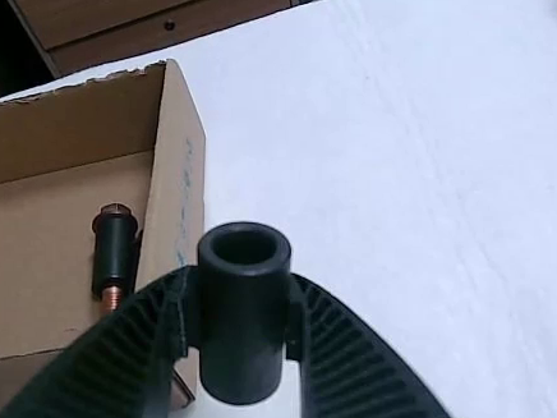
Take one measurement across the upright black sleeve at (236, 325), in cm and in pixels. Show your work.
Real size ≈ 4.2 cm
Opposite edges: (222, 402), (257, 222)
Size in pixels = √((257 - 222)² + (402 - 222)²) = 183 px
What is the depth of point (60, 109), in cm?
27.6
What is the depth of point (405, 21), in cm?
31.5
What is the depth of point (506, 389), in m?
0.183
